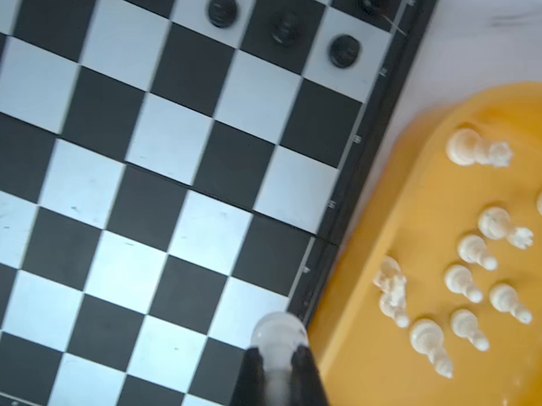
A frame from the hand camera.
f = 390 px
Measured from the camera, the board seen at column 70, row 133 is 198 millimeters away.
Measured from the camera, point column 90, row 251 is 214 millimeters away.
Measured from the camera, point column 342, row 81 is 195 millimeters away.
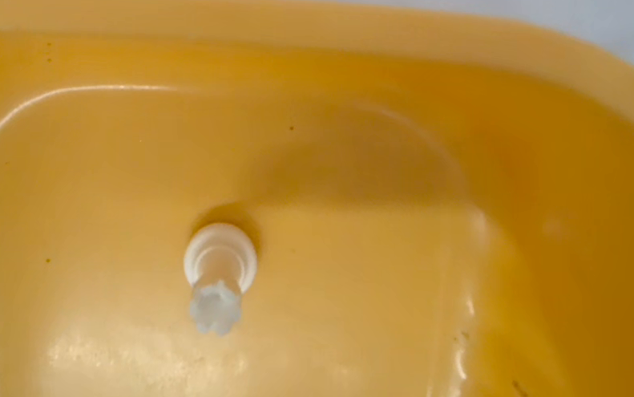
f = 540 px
Measured from the camera, point column 258, row 356 is 146 millimeters away.
Measured from the camera, point column 93, row 241 is 133 millimeters away.
Measured from the camera, point column 312, row 355 is 148 millimeters away.
